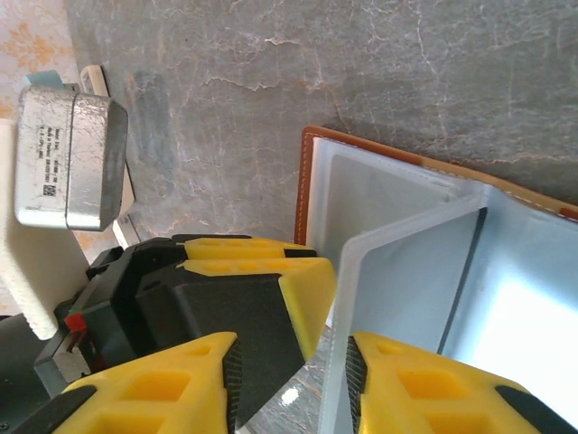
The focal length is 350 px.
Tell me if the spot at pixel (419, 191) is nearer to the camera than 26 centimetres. Yes.
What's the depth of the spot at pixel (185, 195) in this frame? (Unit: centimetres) Around 28.5 centimetres.
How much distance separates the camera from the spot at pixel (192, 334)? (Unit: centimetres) About 11.6 centimetres from the camera.
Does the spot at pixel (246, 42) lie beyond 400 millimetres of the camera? No.
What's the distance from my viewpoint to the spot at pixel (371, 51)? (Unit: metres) The depth is 0.131 metres.
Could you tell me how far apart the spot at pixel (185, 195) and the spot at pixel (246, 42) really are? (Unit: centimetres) I get 14.2 centimetres.
